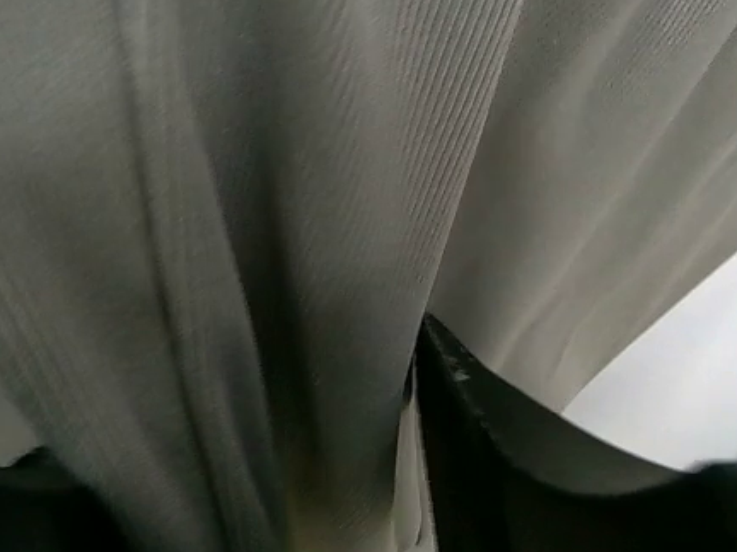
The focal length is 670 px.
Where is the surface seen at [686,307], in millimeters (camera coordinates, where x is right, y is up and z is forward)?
(217, -21, 461)

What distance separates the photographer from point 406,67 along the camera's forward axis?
0.100 meters

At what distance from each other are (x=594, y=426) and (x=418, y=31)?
35.4cm

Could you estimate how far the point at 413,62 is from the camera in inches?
3.94

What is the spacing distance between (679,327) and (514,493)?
42.9 cm

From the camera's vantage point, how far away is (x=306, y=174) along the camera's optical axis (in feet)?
0.335

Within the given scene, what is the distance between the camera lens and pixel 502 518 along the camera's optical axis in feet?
0.245

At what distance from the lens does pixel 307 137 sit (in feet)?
0.324

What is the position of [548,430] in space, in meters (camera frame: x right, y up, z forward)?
(0.023, -0.020, 0.088)

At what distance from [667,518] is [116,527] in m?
0.051

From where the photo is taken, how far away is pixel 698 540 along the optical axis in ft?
0.131

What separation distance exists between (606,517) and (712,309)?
0.474m

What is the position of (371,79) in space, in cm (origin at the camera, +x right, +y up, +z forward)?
(0.0, 2.9, 9.7)

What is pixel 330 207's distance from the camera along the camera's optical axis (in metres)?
0.106

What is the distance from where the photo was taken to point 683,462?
402mm

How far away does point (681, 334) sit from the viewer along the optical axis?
449mm
